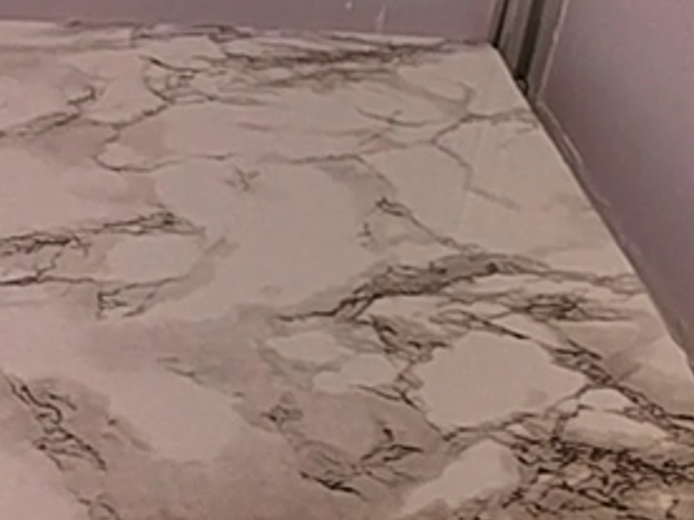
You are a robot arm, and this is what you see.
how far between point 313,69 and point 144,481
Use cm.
26.0 cm.
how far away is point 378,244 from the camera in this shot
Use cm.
32.7 cm.
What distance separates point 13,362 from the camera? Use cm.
25.6 cm.
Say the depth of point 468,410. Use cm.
26.5 cm.
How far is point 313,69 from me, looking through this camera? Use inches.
17.1 in.
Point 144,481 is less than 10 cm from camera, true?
No.
